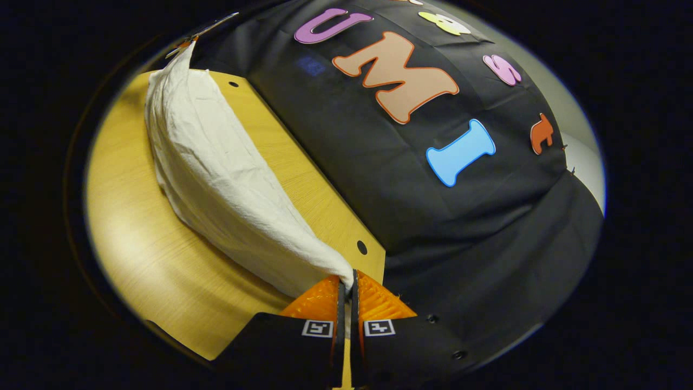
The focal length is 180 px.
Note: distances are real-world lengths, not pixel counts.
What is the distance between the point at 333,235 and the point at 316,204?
0.112 metres

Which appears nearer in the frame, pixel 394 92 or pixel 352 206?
pixel 394 92

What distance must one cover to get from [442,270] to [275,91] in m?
1.186

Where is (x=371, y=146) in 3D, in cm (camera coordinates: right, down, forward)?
(8.1, -19.7, 54.2)

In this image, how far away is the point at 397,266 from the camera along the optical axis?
755 mm

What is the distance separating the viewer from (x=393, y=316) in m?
0.067

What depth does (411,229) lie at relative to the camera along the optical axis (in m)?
0.656

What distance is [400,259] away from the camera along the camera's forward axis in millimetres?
743

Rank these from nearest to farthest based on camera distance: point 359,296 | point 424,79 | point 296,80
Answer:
1. point 359,296
2. point 424,79
3. point 296,80

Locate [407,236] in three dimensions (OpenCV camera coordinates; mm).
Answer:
(253, 177, 680)

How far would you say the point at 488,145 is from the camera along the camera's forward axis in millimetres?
433

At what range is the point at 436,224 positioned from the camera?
2.033 ft

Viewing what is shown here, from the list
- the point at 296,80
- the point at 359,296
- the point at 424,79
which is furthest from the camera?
the point at 296,80

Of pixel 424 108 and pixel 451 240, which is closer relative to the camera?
pixel 424 108

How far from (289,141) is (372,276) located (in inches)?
23.80

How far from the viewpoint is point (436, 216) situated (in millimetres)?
603

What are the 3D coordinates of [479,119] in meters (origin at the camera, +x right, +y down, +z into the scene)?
(0.454, -0.307, 0.399)

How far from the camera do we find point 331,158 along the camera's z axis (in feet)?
1.898

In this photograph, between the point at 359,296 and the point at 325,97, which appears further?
the point at 325,97

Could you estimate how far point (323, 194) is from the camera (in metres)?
0.562

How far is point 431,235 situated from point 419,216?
12.9 cm

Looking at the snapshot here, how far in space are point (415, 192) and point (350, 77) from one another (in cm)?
52.5

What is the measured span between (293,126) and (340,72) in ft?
1.018
